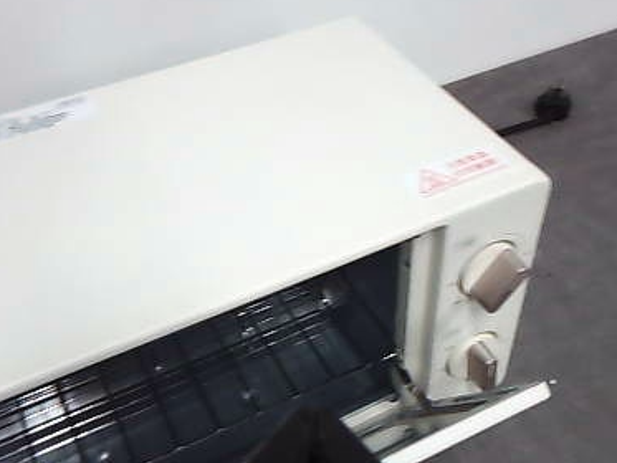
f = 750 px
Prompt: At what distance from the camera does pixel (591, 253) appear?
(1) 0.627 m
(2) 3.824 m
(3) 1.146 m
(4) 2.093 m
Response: 1

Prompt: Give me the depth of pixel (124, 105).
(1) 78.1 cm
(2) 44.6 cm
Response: 2

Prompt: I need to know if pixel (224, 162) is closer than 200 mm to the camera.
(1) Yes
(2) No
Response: 2

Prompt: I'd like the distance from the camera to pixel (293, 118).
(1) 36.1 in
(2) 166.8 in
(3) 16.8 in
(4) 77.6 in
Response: 3

